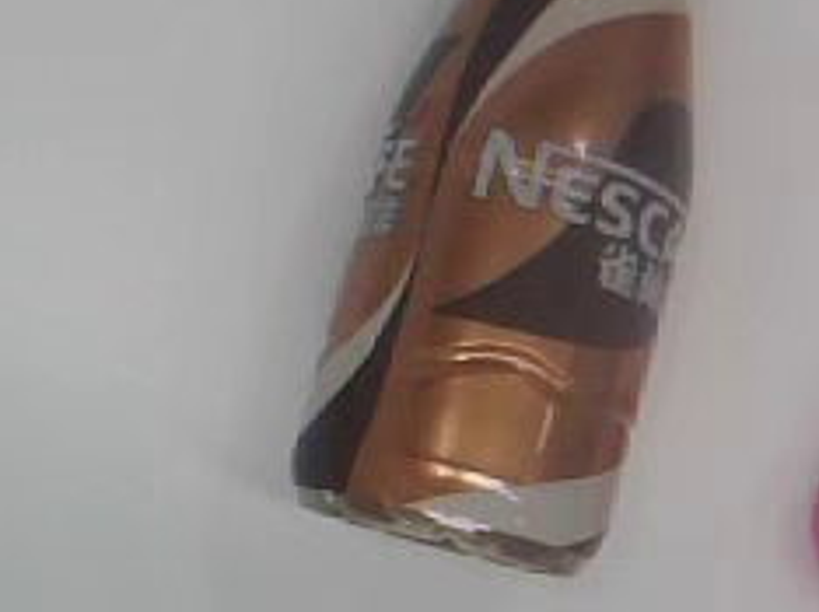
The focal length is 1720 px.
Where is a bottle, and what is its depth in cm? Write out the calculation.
Position in the image: (505, 288)
Edge pixels: (414, 71), (687, 146)
Span in the image = sqrt((687 - 414)^2 + (146 - 71)^2) = 283 px
True span: about 5.0 cm
Distance = focal length * true span / span in the image = 1720 * 5.0 / 283 = 30.4 cm
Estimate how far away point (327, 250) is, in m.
0.34
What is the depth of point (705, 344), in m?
0.35
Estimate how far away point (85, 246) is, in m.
0.33
